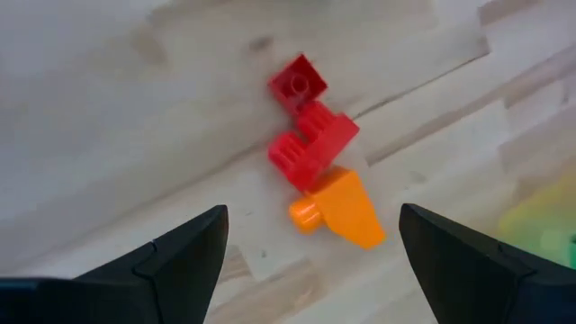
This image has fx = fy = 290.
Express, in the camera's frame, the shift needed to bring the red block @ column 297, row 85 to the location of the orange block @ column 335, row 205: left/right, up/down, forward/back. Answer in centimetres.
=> 2.8 centimetres right / 8.7 centimetres down / 0.6 centimetres forward
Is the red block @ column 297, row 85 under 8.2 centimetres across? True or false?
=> True
